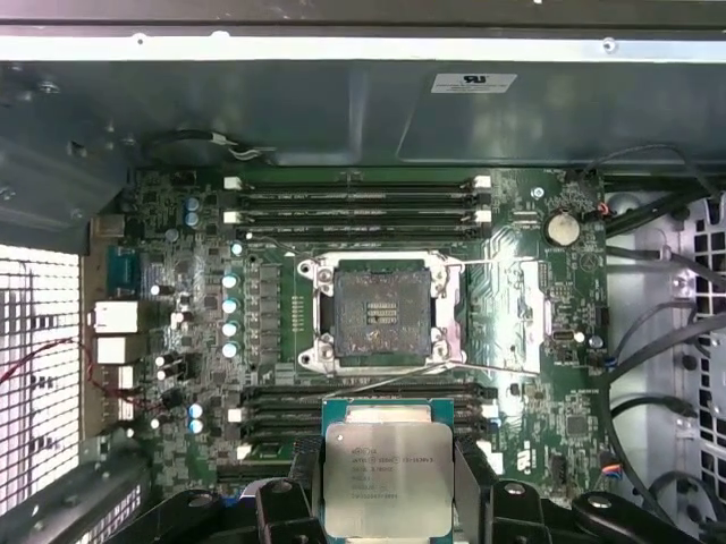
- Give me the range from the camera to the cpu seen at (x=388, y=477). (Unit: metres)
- approx. 0.149 m
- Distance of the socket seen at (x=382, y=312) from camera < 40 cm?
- yes
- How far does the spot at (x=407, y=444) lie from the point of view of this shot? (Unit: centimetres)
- approx. 14.9 cm
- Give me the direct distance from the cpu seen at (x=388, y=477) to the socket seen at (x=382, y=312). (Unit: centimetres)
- approx. 13.5 cm
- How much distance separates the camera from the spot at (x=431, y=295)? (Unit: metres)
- approx. 0.277 m
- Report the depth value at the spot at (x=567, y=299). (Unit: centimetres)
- approx. 28.2 cm
